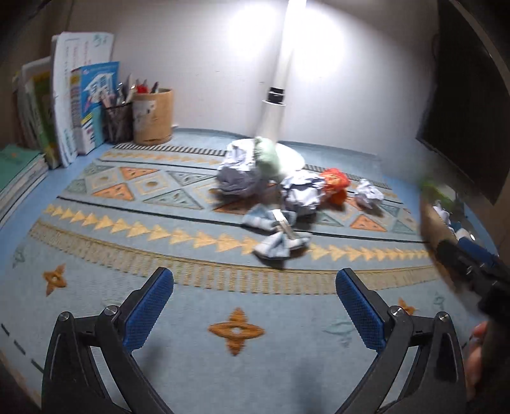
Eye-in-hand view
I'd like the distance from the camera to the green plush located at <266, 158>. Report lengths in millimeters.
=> approximately 223 millimeters
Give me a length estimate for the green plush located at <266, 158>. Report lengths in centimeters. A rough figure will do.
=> approximately 5 centimeters
